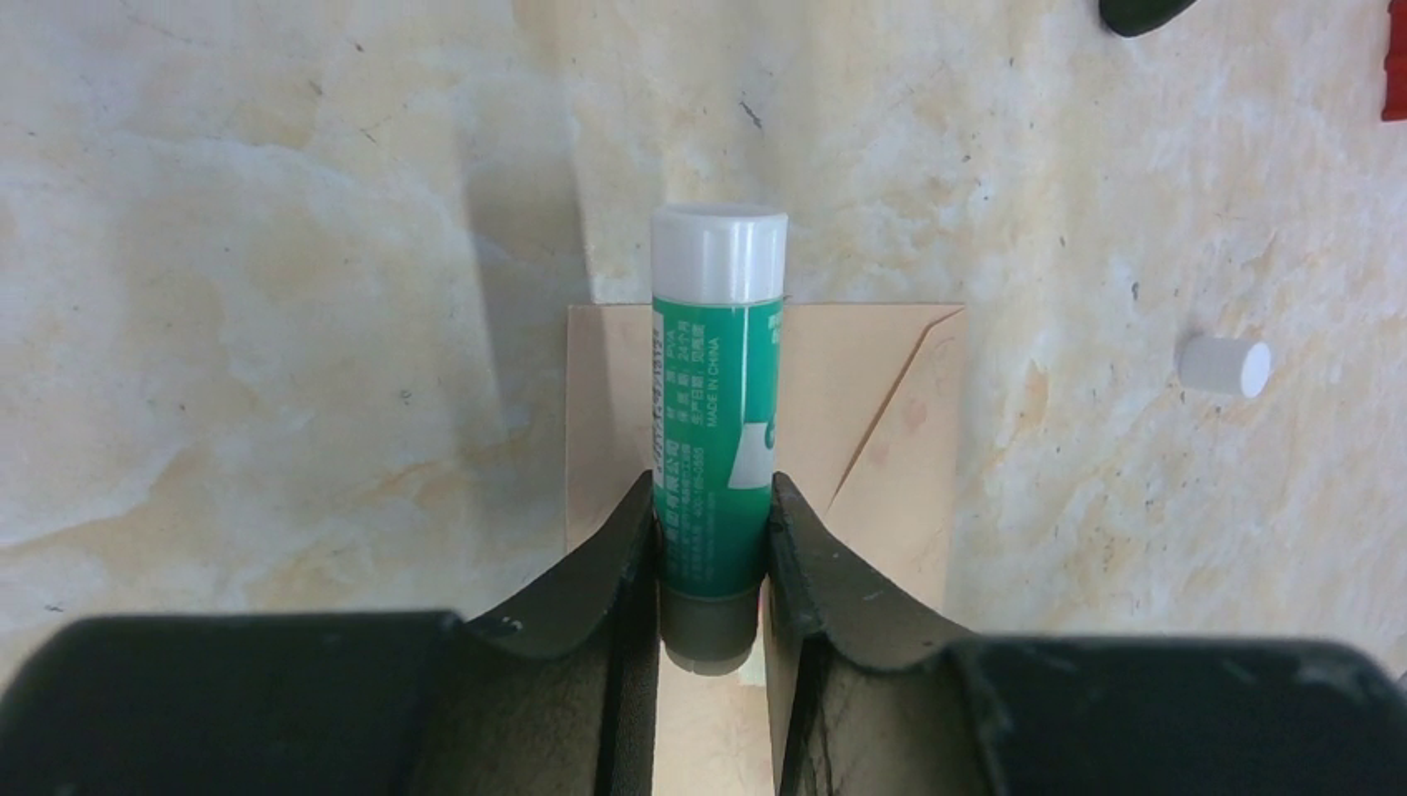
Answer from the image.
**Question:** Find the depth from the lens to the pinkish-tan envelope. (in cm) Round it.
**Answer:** around 18cm

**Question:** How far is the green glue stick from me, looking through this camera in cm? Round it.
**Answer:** around 10cm

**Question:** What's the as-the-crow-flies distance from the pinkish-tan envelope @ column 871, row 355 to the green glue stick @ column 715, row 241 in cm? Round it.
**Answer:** around 9cm

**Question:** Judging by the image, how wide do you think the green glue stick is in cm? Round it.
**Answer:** around 2cm

